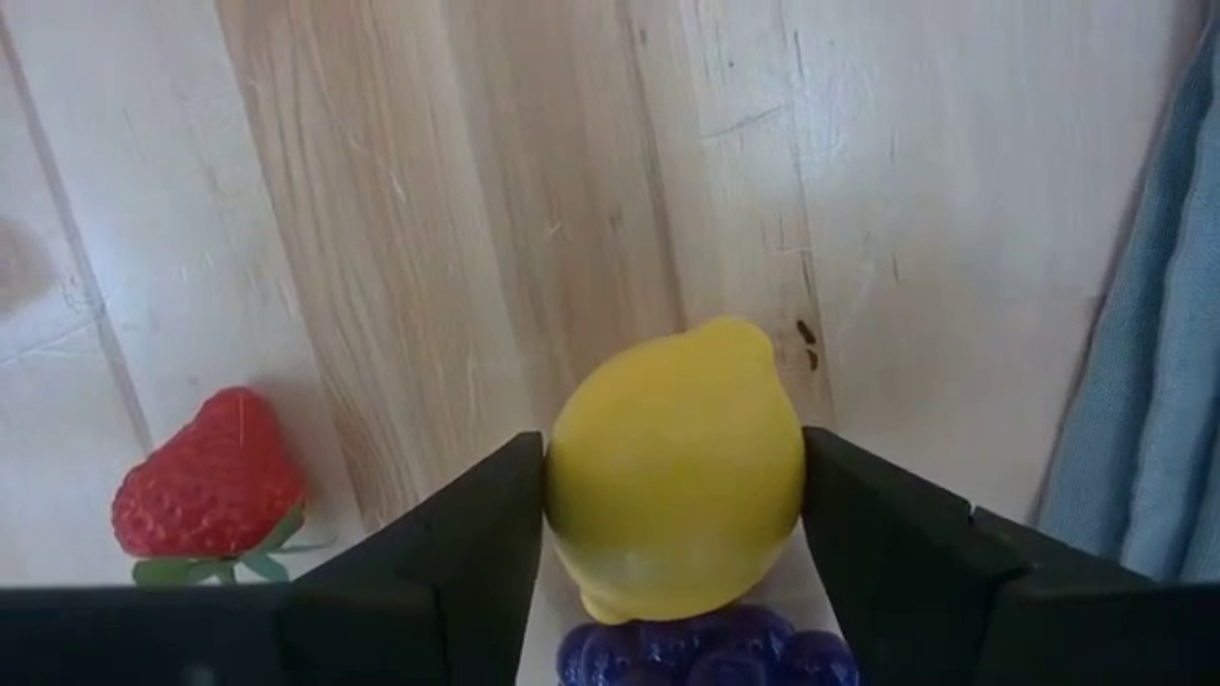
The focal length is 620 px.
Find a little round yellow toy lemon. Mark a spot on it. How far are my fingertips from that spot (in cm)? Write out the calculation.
Where the fingertips would meet: at (673, 452), depth ≈ 10.9 cm
Little round yellow toy lemon: at (675, 458), depth ≈ 8.9 cm
Forward = object depth - fingertip depth = 8.9 - 10.9 = -2.0 cm
Right of the fingertips ≈ -0.2 cm
Down from the fingertips ≈ -0.3 cm
Straight-line distance = √(forward² + right² + down²) = √((-2.0)² + (-0.2)² + (-0.3)²) = 2.0 cm
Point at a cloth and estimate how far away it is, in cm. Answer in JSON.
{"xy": [1133, 484], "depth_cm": 12.0}
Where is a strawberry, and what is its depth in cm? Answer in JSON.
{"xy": [210, 496], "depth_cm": 11.1}
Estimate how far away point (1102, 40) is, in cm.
10.7
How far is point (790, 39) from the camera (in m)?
0.111
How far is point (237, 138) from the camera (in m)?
0.122
